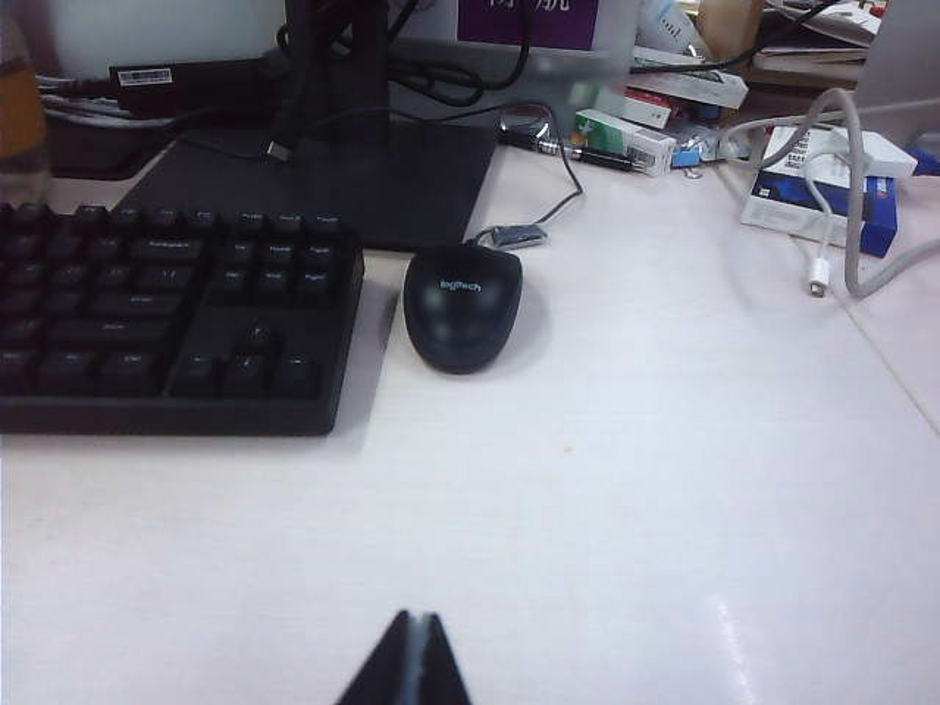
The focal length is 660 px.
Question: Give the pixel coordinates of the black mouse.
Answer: (460,304)

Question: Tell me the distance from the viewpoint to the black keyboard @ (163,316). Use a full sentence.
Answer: The camera sees the black keyboard @ (163,316) at a depth of 297 mm.

